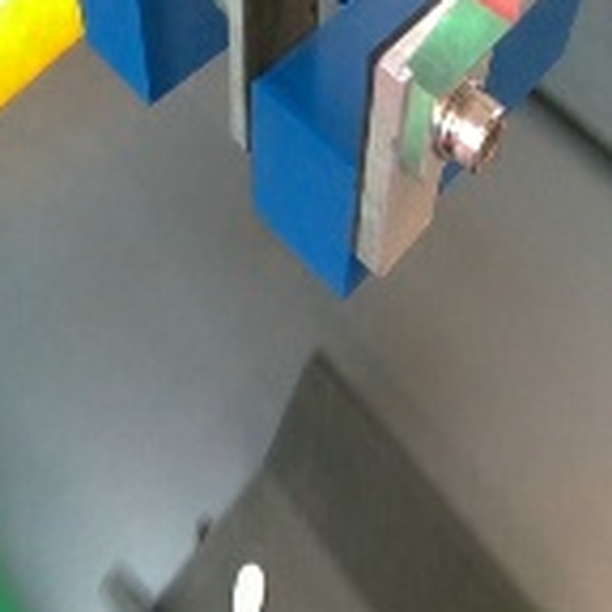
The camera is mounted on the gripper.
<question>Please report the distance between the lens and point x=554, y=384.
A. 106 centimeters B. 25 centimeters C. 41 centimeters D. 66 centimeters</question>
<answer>B</answer>
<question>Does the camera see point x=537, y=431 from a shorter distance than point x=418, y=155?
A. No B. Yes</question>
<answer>A</answer>
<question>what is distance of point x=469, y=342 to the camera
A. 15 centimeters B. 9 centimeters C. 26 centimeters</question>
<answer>C</answer>
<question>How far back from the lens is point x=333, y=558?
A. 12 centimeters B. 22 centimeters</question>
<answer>B</answer>
